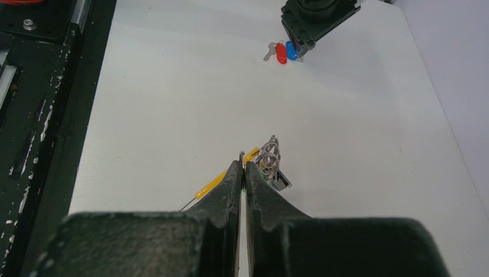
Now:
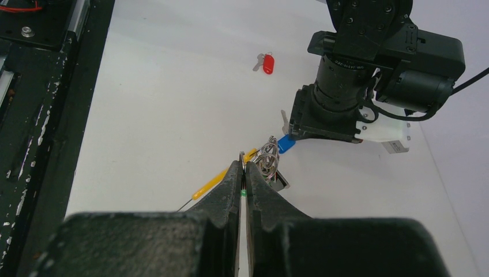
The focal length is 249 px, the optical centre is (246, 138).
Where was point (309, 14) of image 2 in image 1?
out of view
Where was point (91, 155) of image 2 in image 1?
[94, 151]
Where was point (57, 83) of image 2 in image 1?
[60, 77]
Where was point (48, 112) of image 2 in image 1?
[51, 107]
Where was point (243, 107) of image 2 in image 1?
[253, 98]
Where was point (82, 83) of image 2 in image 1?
[85, 76]
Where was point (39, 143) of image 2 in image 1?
[42, 139]
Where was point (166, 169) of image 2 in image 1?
[172, 165]
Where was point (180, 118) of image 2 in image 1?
[187, 111]
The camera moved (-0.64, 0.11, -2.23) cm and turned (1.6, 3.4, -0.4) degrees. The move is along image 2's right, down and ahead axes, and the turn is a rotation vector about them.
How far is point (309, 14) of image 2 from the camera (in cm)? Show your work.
Match in image 1: out of view, so can't triangulate
Estimated depth ≈ 62.9 cm
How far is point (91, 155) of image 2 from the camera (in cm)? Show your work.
Match in image 1: (94, 151)
Lens distortion: small
Corrected for the turn = (94, 151) rotated by (-1.6, -3.4, 0.4) degrees = (73, 157)
Parallax in x = 73 - 91 = -18 px
Pixels from centre = 73 - 246 = -173 px
Depth = (focal length × move right - pixels from centre × move ahead) / parallax = (249 × (-0.64) - (-173) × (-2.23)) / (-18) = (-159.36 - 385.79) / (-18) = -545.15 / (-18) = 30.3 cm
